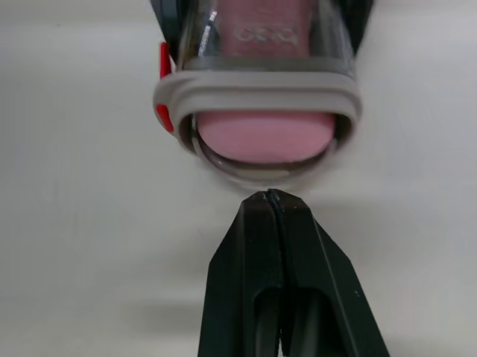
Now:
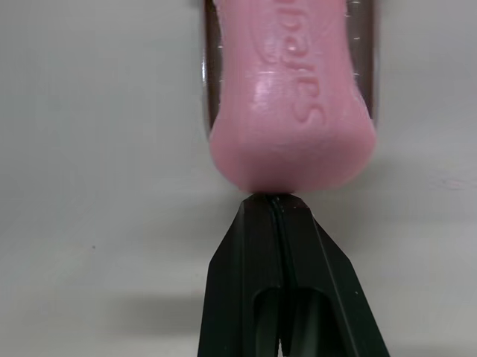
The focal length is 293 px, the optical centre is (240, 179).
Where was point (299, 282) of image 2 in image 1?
on the gripper
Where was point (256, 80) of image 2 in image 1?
hidden
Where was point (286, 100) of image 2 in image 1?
hidden
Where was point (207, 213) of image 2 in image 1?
hidden
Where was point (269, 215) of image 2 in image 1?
on the gripper
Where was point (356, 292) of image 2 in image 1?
on the gripper
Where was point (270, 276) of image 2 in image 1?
on the gripper
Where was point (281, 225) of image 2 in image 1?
on the gripper
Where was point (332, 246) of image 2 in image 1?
on the gripper
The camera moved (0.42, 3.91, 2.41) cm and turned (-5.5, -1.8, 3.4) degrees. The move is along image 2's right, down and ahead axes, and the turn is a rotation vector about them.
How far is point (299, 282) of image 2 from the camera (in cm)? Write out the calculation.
Match in image 1: it moves with the camera, so can't triangulate
Estimated depth ≈ 5.7 cm
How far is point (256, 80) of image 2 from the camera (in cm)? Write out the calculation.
Match in image 1: hidden, so can't triangulate
Estimated depth ≈ 7.1 cm
